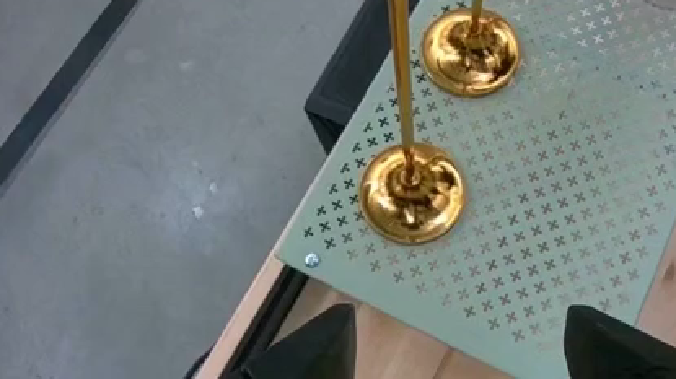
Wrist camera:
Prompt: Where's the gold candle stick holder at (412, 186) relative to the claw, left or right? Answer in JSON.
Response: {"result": "left"}

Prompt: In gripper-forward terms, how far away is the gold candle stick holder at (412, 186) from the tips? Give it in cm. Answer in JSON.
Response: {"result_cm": 21.7}

